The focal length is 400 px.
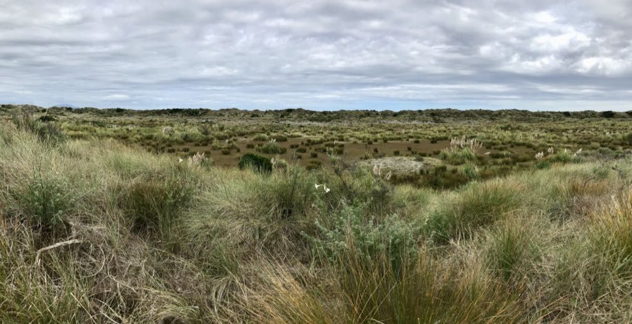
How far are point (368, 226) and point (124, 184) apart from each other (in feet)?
11.5

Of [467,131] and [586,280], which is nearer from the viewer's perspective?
[586,280]

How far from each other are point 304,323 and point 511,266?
2156 millimetres

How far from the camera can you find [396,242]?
3.38m

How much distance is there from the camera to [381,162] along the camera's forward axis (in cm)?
1636

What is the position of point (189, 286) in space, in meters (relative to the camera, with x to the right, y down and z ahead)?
(-1.16, 1.14, 3.64)

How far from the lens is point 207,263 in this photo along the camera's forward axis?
398 cm

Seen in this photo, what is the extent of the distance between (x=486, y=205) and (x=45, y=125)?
8.92 meters

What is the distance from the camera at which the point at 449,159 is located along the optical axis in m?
17.7

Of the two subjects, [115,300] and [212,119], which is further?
[212,119]

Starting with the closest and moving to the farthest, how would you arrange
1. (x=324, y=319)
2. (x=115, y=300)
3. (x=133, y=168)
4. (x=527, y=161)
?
(x=324, y=319) < (x=115, y=300) < (x=133, y=168) < (x=527, y=161)

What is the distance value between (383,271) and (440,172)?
39.6 feet

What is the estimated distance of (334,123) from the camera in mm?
63781

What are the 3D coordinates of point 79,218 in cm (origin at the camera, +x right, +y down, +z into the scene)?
(-254, 61, 427)

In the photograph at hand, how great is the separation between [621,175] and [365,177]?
15.9 ft

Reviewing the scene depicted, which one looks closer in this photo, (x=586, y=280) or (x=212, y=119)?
(x=586, y=280)

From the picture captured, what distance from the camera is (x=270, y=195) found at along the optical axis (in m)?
5.48

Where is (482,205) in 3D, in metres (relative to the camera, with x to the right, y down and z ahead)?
(2.37, 0.61, 5.63)

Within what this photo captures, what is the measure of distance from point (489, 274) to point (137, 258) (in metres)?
3.26

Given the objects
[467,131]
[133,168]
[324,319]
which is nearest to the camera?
[324,319]

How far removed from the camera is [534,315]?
2.72 metres

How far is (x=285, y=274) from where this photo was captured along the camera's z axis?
3.21 meters

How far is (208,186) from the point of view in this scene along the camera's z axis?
262 inches
